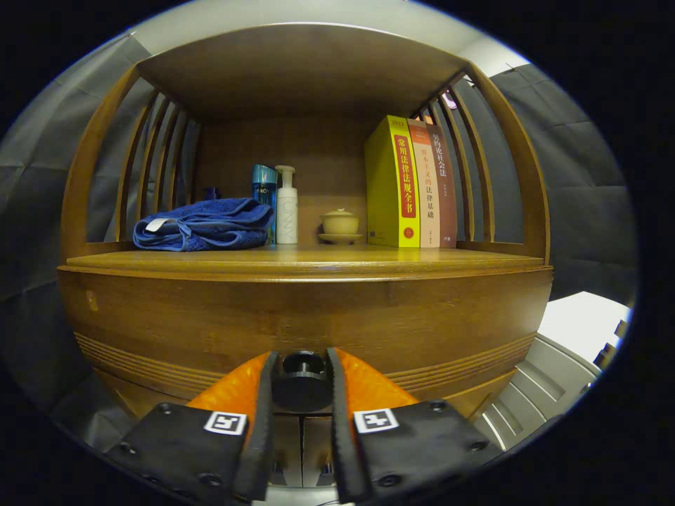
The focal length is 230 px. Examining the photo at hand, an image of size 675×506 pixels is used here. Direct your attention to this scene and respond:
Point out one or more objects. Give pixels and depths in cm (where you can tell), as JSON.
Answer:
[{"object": "wooden counter", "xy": [304, 261]}, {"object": "round black drawer knob", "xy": [302, 384], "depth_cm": 10.4}]

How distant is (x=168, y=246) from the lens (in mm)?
251

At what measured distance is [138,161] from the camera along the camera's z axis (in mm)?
294

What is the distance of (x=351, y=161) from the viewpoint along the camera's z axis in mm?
542

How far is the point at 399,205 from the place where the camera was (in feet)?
1.241

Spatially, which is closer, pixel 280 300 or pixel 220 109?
pixel 280 300

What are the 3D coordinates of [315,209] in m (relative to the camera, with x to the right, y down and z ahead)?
(-0.050, -0.119, 0.534)

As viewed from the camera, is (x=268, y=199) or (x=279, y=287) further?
(x=268, y=199)

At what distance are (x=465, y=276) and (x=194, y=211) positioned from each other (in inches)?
13.17

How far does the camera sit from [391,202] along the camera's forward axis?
0.404 metres

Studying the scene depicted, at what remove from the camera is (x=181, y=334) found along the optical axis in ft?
0.435

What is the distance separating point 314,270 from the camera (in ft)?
0.476

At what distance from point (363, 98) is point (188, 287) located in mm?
576

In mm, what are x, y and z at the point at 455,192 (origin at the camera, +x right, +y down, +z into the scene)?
(232, -133, 392)

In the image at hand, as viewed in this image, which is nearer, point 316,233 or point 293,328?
point 293,328

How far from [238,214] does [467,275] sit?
310 millimetres

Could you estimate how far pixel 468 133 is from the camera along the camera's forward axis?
1.008 feet

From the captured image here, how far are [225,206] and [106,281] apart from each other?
22.4 centimetres
